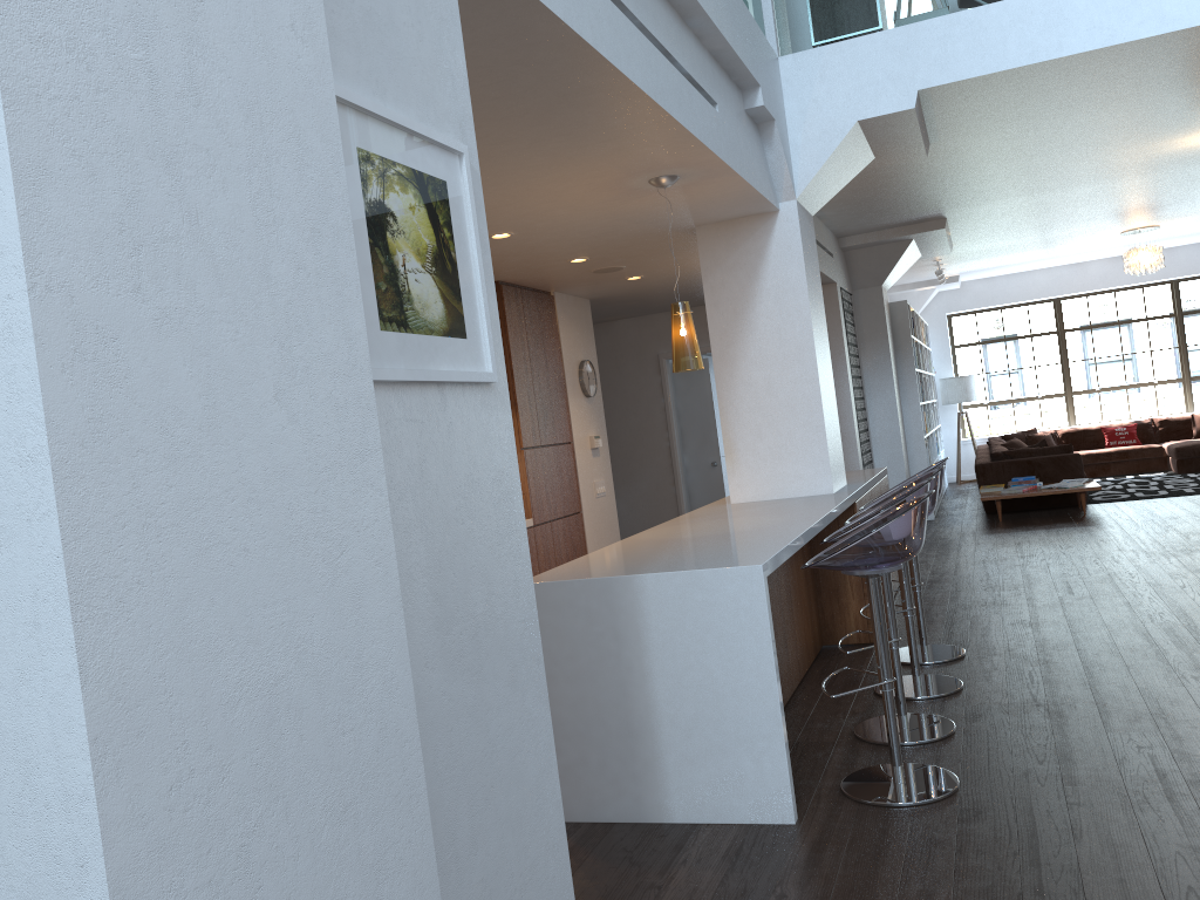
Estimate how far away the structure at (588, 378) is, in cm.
833.1
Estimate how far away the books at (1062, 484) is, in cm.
1037.9
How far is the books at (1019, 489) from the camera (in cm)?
1052.9
